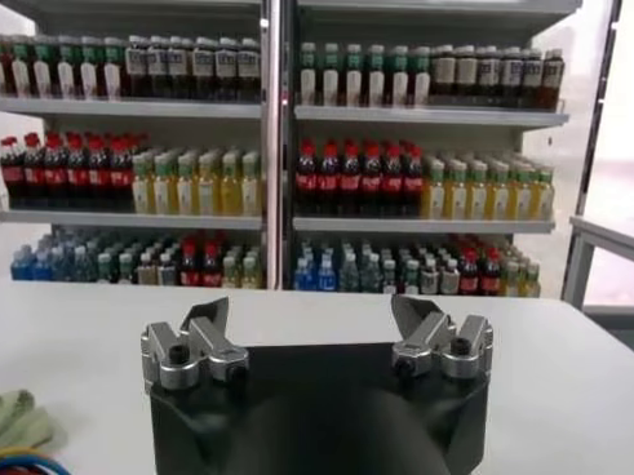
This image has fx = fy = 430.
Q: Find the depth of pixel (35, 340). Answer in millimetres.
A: around 489 mm
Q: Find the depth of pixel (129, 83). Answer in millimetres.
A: around 1387 mm
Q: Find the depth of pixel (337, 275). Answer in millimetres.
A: around 1491 mm
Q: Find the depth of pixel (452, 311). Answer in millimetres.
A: around 588 mm
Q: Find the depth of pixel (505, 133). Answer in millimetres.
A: around 1695 mm
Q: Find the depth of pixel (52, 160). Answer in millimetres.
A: around 1397 mm
